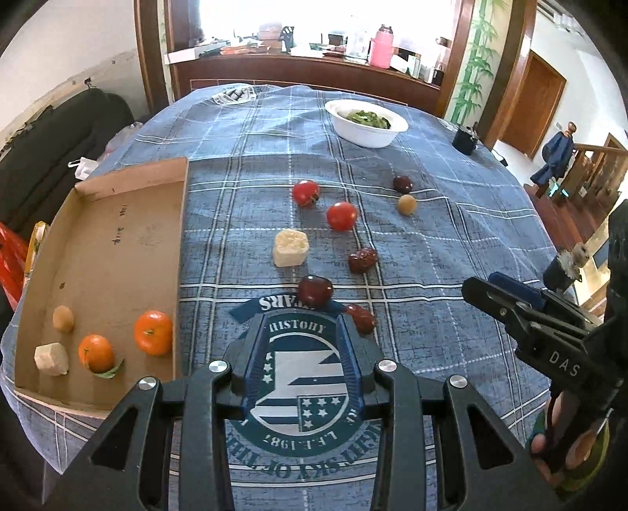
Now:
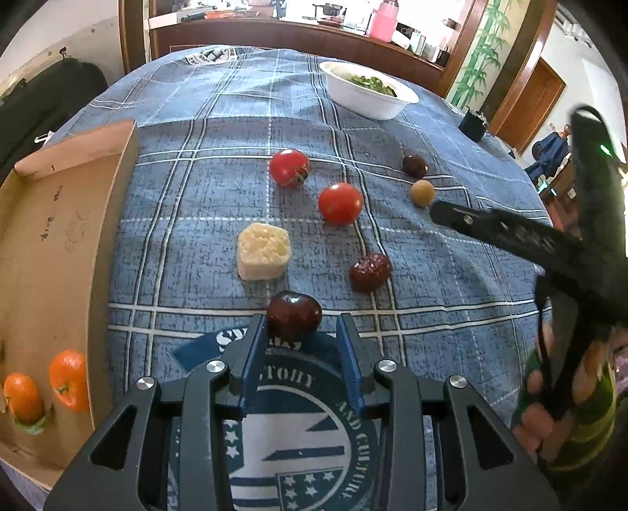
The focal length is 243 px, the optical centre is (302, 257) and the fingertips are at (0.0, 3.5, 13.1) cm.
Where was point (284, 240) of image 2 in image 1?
[304, 239]
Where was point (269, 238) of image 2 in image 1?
[294, 238]
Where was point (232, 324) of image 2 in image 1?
[269, 293]
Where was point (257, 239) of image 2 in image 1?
[287, 239]
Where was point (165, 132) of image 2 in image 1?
[209, 166]
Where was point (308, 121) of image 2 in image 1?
[319, 155]
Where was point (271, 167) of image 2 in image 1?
[293, 193]
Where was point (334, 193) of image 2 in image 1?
[338, 210]
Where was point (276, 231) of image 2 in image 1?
[299, 234]
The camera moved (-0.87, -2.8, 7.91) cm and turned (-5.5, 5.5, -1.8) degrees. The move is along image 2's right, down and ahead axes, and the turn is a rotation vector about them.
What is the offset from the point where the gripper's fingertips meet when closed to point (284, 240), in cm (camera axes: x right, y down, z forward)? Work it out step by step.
In image 1: (304, 239)
Lens distortion: small
Corrected for the turn = (304, 239) rotated by (5.5, -5.5, 1.8) degrees = (281, 215)
Parallax in y = 215 - 240 = -25 px
Pixels from centre = 215 - 257 = -42 px
Depth = (focal length × move down - pixels from centre × move ahead) / parallax = (243 × (-2.8) - (-42) × 7.91) / (-25) = (-680.4 - (-332.22)) / (-25) = -348.18 / (-25) = 13.9 cm
Right of the camera = (x - centre x) × depth / focal length = (284 - 302) × 13.9 / 243 = -1.0 cm
Down from the camera = (y - centre y) × depth / focal length = (240 - 257) × 13.9 / 243 = -1.0 cm
Offset = (right, down, depth) - fingertips = (-1.0, -1.0, 13.9) - (0.0, 3.5, 13.1) = (-1.0, -4.5, 0.8) cm
Between the fingers? no
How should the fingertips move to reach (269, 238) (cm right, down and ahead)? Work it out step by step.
In image 1: (294, 238)
Lens distortion: small
Corrected for the turn = (294, 238) rotated by (5.5, -5.5, 1.8) degrees = (271, 213)
Parallax in y = 213 - 238 = -25 px
Pixels from centre = 213 - 257 = -44 px
Depth = (focal length × move down - pixels from centre × move ahead) / parallax = (243 × (-2.8) - (-44) × 7.91) / (-25) = (-680.4 - (-348.04)) / (-25) = -332.36 / (-25) = 13.3 cm
Right of the camera = (x - centre x) × depth / focal length = (269 - 302) × 13.3 / 243 = -1.8 cm
Down from the camera = (y - centre y) × depth / focal length = (238 - 257) × 13.3 / 243 = -1.0 cm
Offset = (right, down, depth) - fingertips = (-1.8, -1.0, 13.3) - (0.0, 3.5, 13.1) = (-1.8, -4.5, 0.2) cm
Between the fingers? no
